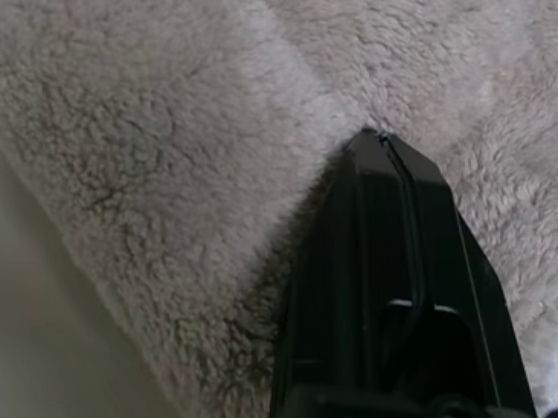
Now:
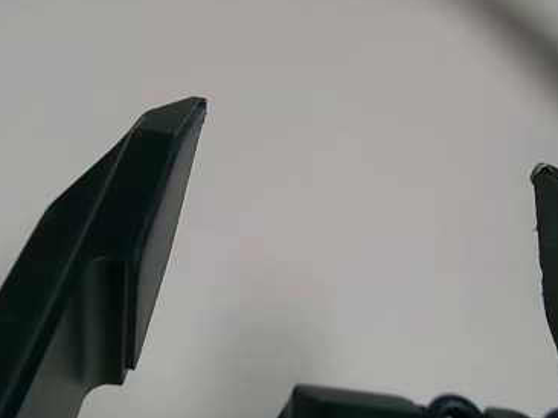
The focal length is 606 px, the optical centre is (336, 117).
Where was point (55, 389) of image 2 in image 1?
on the gripper
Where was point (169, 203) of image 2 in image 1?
on the gripper
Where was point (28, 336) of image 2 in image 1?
on the gripper
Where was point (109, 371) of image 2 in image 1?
on the gripper
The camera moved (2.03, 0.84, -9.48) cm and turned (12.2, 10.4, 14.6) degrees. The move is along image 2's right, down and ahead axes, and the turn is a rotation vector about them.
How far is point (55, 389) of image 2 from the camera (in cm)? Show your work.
Same point in image 1: it moves with the camera, so can't triangulate
Depth ≈ 6.9 cm
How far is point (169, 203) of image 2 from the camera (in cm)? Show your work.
Same point in image 1: it moves with the camera, so can't triangulate
Depth ≈ 9.6 cm
